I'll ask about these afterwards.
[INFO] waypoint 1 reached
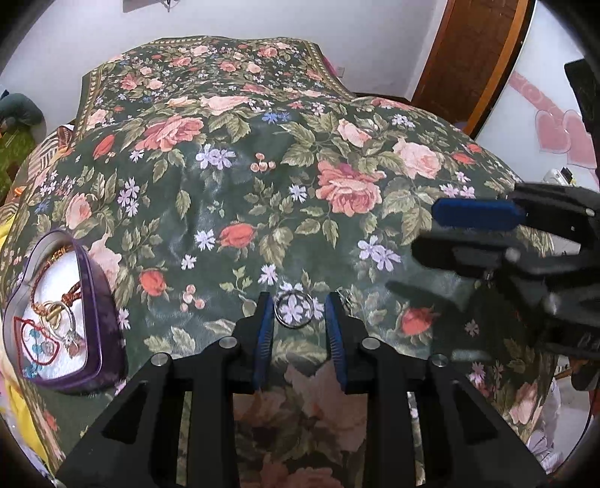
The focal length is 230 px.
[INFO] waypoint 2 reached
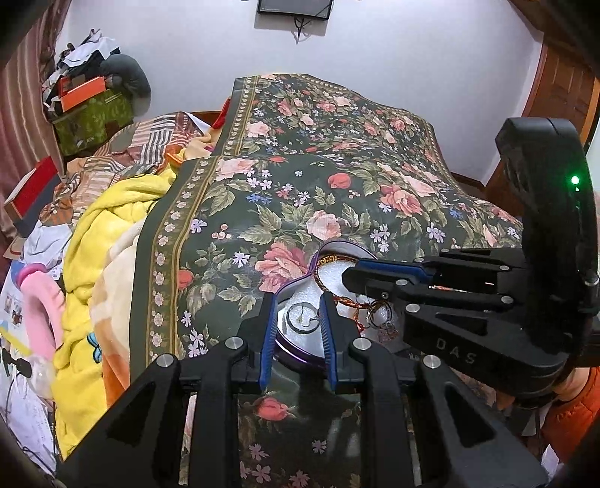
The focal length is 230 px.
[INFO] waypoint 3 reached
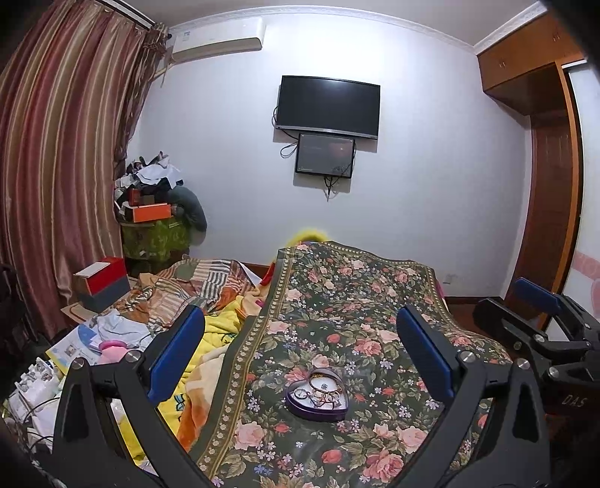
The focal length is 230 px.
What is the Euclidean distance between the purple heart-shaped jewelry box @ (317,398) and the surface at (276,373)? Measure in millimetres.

95

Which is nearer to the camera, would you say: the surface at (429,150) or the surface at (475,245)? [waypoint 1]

surface at (475,245)

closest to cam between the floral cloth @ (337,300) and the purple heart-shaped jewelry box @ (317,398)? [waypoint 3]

purple heart-shaped jewelry box

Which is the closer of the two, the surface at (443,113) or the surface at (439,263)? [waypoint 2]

surface at (439,263)

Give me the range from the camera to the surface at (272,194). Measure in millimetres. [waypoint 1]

162

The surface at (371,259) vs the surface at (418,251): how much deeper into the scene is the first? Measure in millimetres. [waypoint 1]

46

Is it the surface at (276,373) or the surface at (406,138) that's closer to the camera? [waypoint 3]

surface at (276,373)

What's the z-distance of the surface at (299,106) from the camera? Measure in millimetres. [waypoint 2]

565

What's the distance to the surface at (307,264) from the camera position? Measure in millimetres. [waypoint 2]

193

